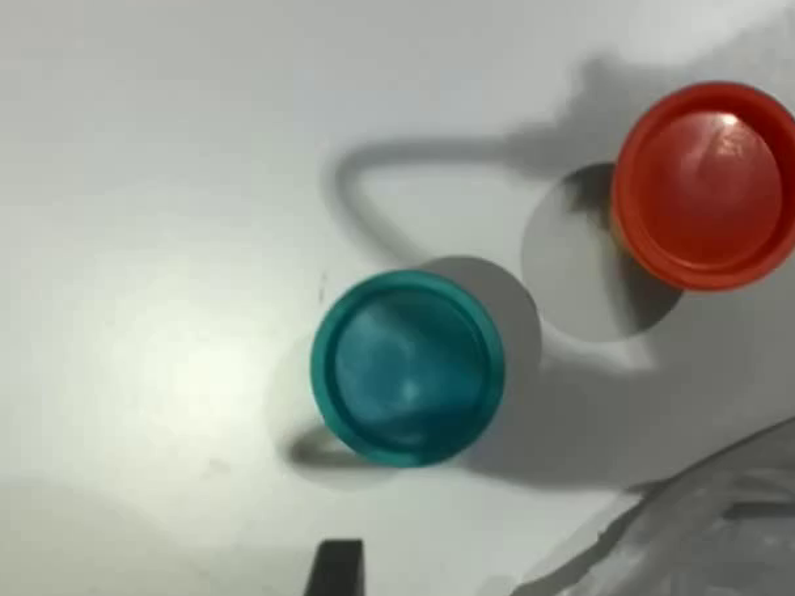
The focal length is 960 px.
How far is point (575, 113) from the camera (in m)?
0.293
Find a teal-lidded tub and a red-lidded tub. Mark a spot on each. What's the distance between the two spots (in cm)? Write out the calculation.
Teal-lidded tub: pixel (409, 368), depth ~ 25.2 cm
Red-lidded tub: pixel (713, 186), depth ~ 24.8 cm
Difference in the image plane ~ 9.1 cm
Depth difference = 25.2 - 24.8 = 0.4 cm
Distance = sqrt(difference in the image plane**2 + depth difference**2) = sqrt(9.1**2 + 0.4**2) = 9.1 cm
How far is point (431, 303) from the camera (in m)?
0.248
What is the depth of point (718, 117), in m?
0.245
